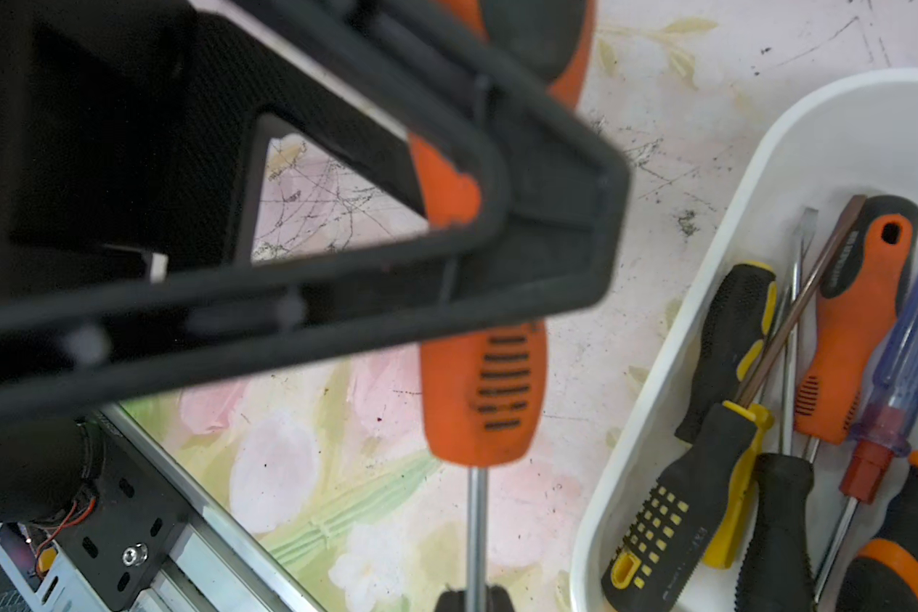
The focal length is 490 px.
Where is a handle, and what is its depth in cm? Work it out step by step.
Position in the image: (868, 271)
Endpoints: (814, 436), (894, 196)
Size in the image = sqrt((894 - 814)^2 + (436 - 196)^2) = 253 px
True size ≈ 9.9 cm
Depth = focal length * true size / size in the image = 490 * 9.9 / 253 = 19.2 cm
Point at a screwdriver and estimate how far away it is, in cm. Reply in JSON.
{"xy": [689, 520], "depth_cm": 19.6}
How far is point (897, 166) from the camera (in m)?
0.216
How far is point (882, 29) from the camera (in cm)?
25.3
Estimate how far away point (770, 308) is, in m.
0.218
